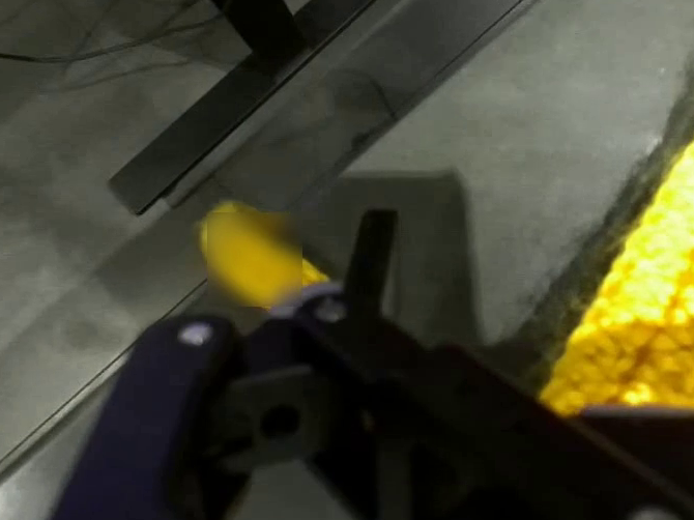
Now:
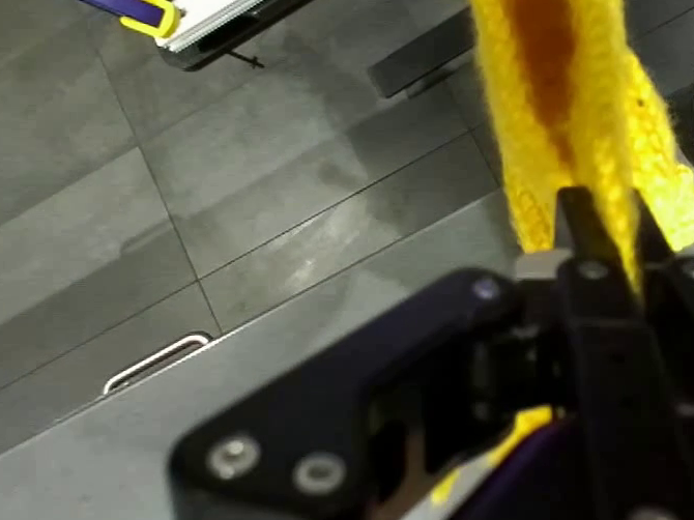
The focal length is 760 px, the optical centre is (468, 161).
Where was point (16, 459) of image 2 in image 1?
out of view
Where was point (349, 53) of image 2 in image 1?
[80, 170]
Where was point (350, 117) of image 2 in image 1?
[97, 252]
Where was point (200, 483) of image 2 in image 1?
on the gripper
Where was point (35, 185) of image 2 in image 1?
out of view
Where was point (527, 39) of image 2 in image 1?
out of view
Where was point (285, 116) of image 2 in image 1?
[4, 273]
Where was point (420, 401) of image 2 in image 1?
on the gripper
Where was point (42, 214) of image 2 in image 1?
out of view
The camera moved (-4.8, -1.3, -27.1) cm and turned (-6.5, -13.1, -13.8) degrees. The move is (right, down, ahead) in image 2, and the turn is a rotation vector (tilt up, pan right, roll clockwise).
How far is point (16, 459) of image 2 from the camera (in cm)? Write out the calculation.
Match in image 1: out of view, so can't triangulate
Estimated depth ≈ 50.9 cm
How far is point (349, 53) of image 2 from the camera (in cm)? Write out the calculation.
Match in image 1: (80, 170)
Lens distortion: small
Without the rotation = (80, 170) rotated by (6.5, 13.1, 13.8) degrees = (293, 20)
Shift in x = 293 - 349 = -56 px
Pixels from centre = 293 - 468 = -175 px
Depth = (focal length × move right - pixels from centre × move ahead) / shift = (760 × (-4.8) - (-175) × (-27.1)) / (-56) = (-3648 - 4742.5) / (-56) = -8390.5 / (-56) = 149.8 cm
